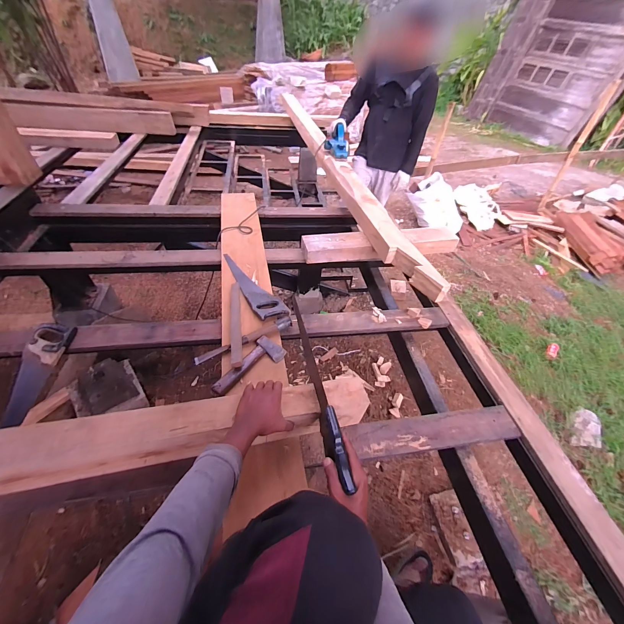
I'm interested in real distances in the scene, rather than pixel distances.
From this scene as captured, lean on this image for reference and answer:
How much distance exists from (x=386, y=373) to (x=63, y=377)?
202.4 centimetres

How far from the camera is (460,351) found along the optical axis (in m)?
1.042

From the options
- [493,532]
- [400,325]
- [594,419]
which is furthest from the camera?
[594,419]

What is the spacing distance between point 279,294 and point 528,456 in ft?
5.895

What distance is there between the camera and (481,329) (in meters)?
2.131

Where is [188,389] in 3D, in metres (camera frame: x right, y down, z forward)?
(-0.728, 0.459, 1.667)

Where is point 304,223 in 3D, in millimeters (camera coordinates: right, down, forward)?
(-44, -542, 1738)

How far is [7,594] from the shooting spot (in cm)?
112.3

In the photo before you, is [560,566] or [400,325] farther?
[560,566]

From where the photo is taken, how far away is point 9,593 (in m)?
1.126

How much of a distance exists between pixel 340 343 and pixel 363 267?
64.2 centimetres

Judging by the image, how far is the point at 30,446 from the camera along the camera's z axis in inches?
21.35

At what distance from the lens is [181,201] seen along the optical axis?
6.340 ft

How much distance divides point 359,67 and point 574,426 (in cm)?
266.2

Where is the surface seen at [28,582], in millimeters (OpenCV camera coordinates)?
(-1162, 1110, 1157)

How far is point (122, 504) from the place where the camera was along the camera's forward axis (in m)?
1.365

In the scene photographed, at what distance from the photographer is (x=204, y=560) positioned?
0.365 meters

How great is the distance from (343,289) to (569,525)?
1791 millimetres

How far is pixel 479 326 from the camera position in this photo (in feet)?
7.053

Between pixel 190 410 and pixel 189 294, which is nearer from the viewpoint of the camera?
pixel 190 410

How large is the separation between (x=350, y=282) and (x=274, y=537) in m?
2.020

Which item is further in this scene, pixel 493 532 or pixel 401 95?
pixel 401 95

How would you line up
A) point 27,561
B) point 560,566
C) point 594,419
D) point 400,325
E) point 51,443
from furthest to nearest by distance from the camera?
point 594,419
point 560,566
point 27,561
point 400,325
point 51,443
